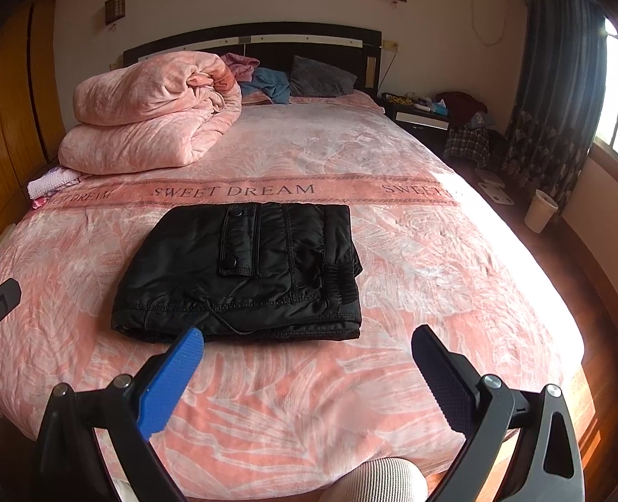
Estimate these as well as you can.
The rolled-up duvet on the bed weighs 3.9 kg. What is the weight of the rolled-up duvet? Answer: 3.9 kg
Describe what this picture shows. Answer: A folded black padded garment lies on a pink leaf-patterned bed in a bedroom, with gripper jaws in the foreground and a rolled-up pink duvet behind it.
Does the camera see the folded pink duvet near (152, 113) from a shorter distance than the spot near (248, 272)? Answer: no
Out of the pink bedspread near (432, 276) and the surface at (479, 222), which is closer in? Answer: the pink bedspread near (432, 276)
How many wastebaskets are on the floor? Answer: There is one wastebasket on the floor.
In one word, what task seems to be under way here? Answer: Folding
